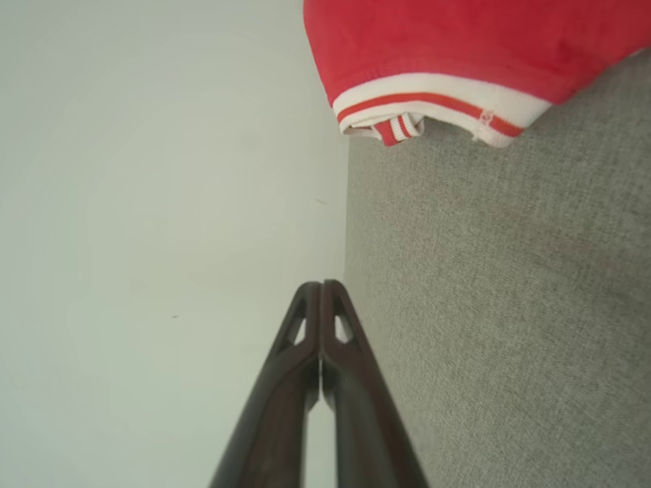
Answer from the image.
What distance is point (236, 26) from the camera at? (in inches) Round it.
19 in

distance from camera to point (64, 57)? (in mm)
458 mm

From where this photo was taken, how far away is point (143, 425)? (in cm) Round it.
63 cm

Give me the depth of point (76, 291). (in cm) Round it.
55 cm

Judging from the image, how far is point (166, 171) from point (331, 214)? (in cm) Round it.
22 cm

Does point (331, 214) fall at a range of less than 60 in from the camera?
yes

